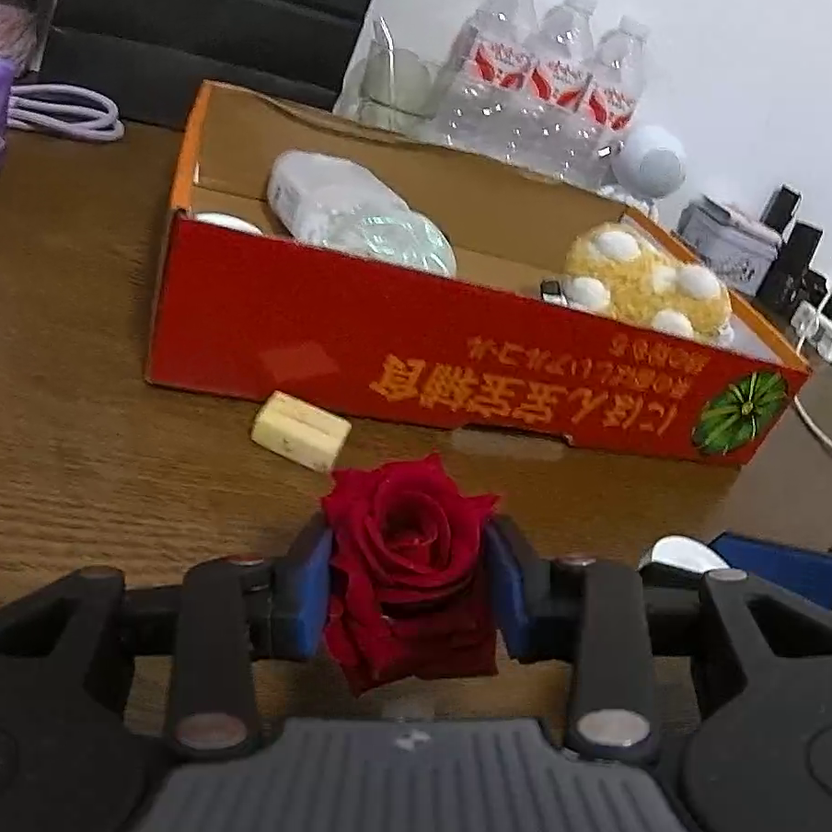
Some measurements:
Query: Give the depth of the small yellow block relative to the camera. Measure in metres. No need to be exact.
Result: 0.24
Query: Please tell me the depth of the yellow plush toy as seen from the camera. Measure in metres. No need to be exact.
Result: 0.36
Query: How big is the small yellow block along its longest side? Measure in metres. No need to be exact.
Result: 0.03
